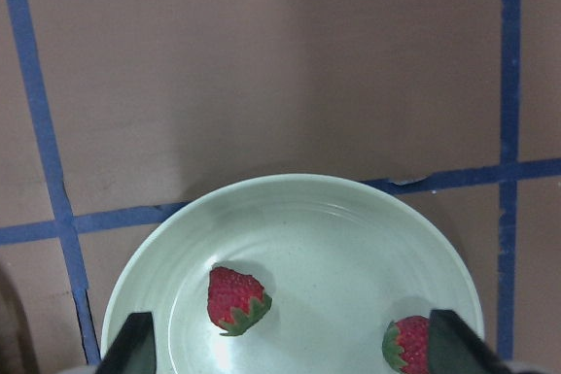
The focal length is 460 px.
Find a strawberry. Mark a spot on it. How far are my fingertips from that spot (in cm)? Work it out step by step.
Where the fingertips would meet: at (290, 321), depth ≈ 15.9 cm
Strawberry: at (237, 302), depth ≈ 22.0 cm
Ahead = object depth − fingertip depth = 22.0 − 15.9 = 6.1 cm
Right of the fingertips ≈ -2.1 cm
Down from the fingertips ≈ 0.6 cm
Straight-line distance = √(ahead² + right² + down²) = √(6.1² + (-2.1)² + 0.6²) = 6.5 cm
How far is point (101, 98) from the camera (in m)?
0.23
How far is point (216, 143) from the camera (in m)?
0.23
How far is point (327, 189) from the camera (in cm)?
22.0
